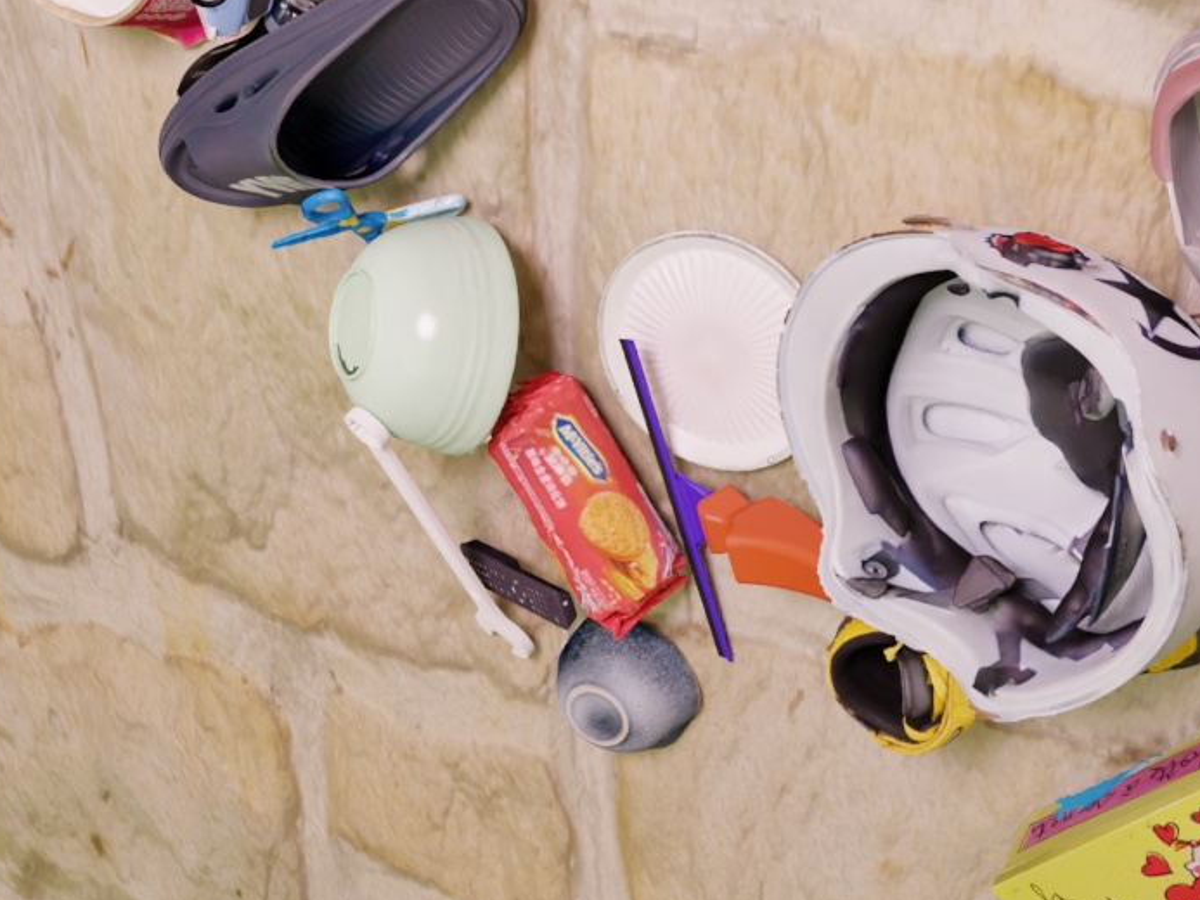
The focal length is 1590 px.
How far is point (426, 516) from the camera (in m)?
1.054
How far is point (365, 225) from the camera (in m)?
0.976
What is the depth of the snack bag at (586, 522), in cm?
102.9
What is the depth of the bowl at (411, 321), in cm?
97.2
